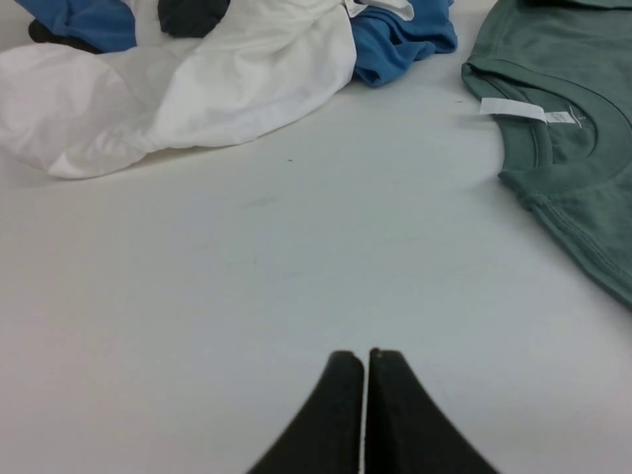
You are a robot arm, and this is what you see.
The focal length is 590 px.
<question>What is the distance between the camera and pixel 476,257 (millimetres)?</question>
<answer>Pixel 476,257 sits about 319mm away.</answer>
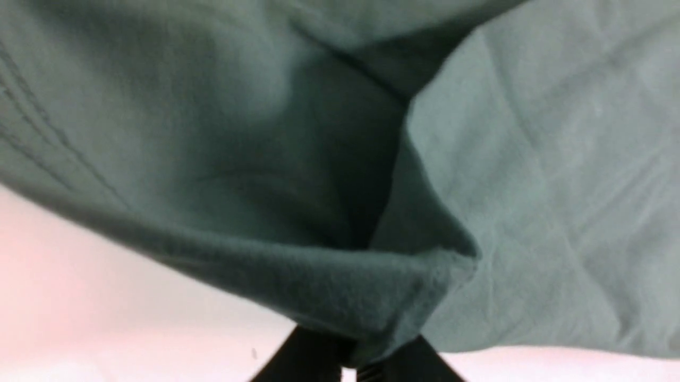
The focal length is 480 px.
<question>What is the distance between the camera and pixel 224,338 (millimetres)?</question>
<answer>Pixel 224,338 sits about 166mm away.</answer>
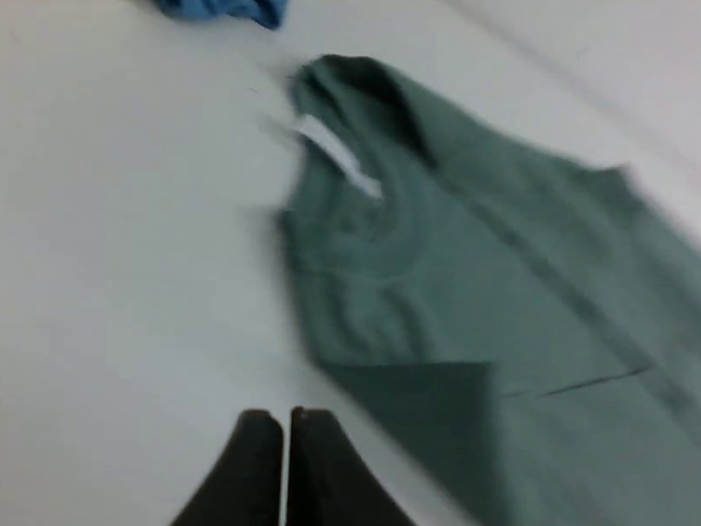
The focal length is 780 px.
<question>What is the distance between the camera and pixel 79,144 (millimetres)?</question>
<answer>Pixel 79,144 sits about 335mm away.</answer>
